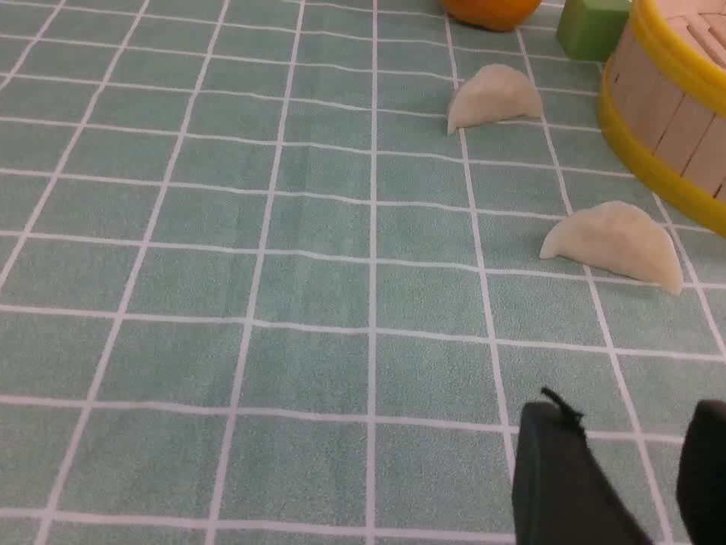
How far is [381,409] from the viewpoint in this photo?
23.5 centimetres

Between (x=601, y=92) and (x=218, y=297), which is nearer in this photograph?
(x=218, y=297)

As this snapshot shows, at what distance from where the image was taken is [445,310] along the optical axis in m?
0.271

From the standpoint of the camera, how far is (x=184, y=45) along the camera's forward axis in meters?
0.391

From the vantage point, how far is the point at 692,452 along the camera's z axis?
0.355 ft

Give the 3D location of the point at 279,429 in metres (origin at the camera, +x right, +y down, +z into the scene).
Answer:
(-0.028, 0.052, 0.224)

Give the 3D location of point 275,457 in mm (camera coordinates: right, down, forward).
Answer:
(-28, 59, 217)

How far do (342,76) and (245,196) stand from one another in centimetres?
11.9

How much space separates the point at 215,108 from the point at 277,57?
0.064 metres

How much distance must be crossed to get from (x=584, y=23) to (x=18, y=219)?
33.4cm

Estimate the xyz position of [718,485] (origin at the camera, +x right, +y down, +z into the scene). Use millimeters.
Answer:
(53, 32, 101)

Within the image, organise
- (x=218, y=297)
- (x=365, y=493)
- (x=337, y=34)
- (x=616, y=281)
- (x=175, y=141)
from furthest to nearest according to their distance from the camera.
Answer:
(x=337, y=34), (x=175, y=141), (x=616, y=281), (x=218, y=297), (x=365, y=493)

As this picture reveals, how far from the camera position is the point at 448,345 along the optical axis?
25.8cm

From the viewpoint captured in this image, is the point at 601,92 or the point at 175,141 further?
the point at 601,92

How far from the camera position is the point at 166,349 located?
241 mm

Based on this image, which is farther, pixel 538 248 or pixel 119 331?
pixel 538 248

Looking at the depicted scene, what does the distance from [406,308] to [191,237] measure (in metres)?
0.093

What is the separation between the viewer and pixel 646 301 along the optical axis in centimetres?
28.9

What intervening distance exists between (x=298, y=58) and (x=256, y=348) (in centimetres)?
21.2

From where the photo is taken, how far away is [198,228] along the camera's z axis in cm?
28.7

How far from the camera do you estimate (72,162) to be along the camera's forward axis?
1.008 feet

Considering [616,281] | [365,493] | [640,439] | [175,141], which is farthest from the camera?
[175,141]

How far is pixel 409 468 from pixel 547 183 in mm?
177
